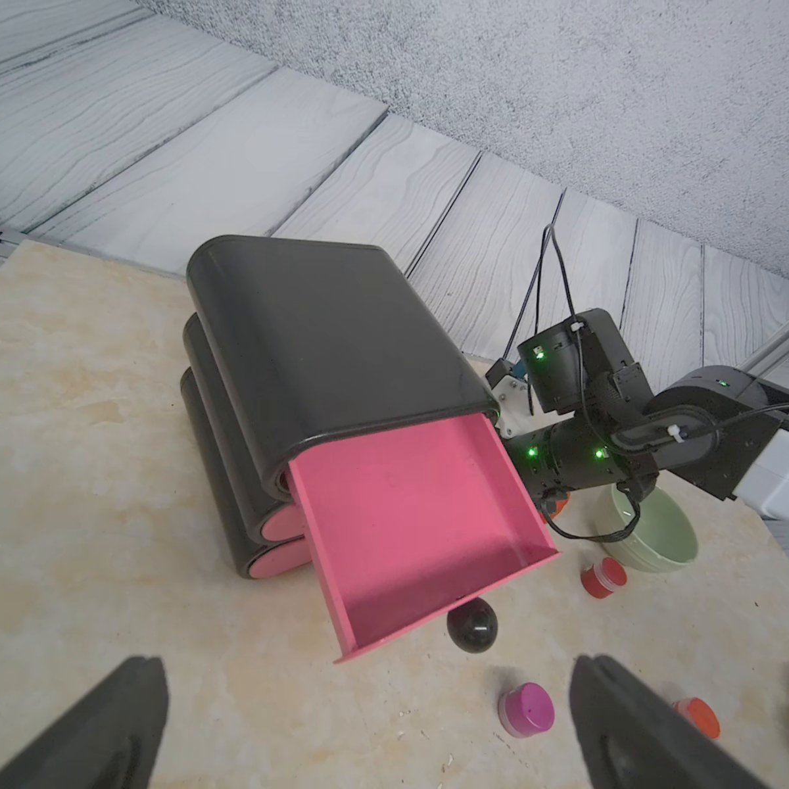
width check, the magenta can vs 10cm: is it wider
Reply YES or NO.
NO

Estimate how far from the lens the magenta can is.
34.6cm

